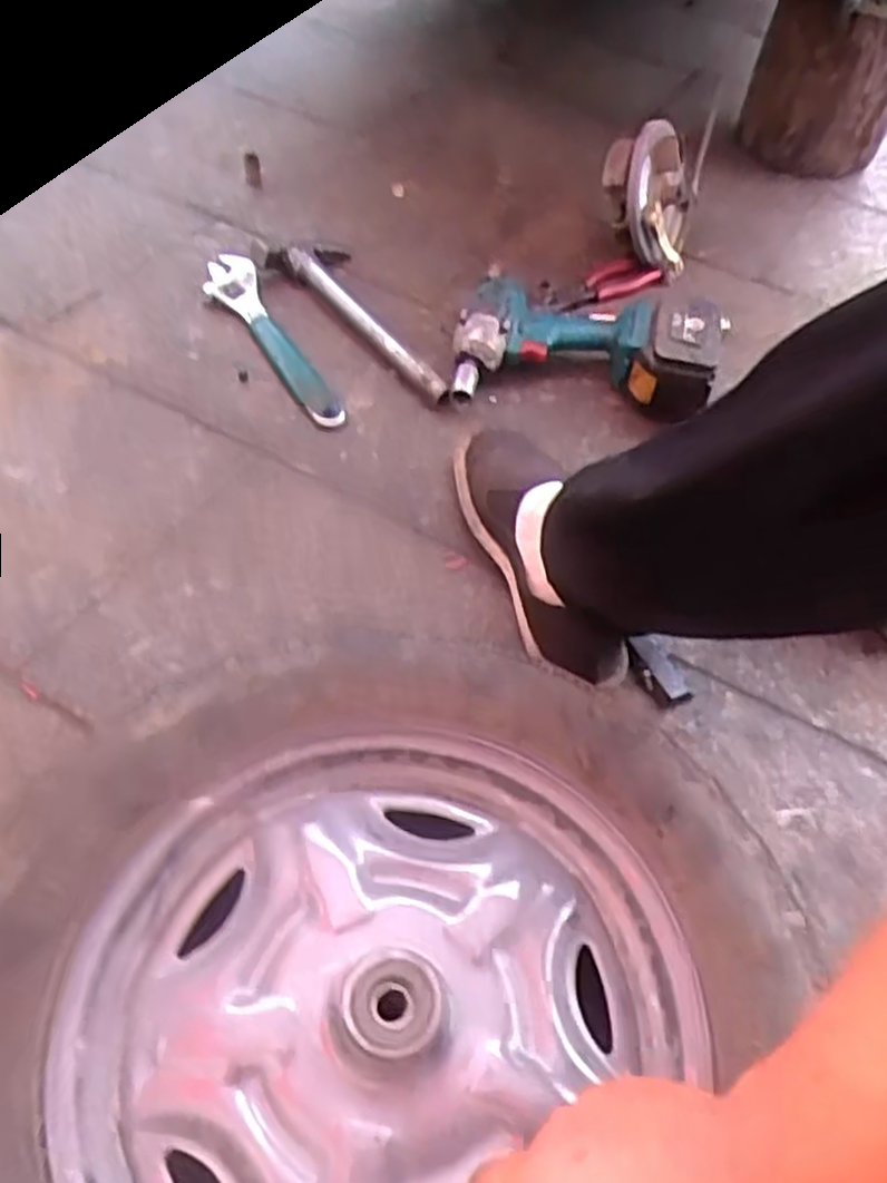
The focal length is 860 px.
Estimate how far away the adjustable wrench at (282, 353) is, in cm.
90.2
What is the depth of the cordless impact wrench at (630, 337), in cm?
88.3
